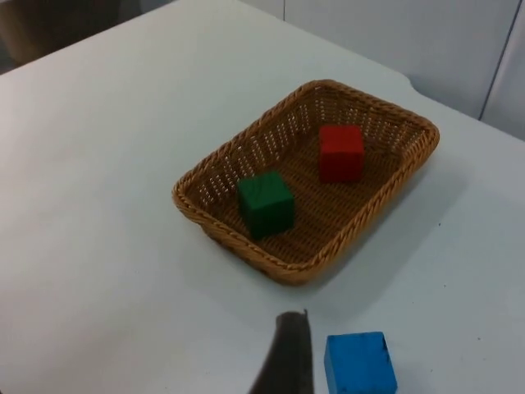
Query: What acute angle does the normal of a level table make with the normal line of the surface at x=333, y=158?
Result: About 88 degrees
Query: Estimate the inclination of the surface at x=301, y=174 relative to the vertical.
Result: About 89 degrees
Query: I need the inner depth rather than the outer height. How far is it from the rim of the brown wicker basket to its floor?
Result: About 55 mm
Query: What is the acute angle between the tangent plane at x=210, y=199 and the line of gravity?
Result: About 22 degrees
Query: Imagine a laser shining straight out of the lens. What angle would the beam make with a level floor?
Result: About 45 degrees
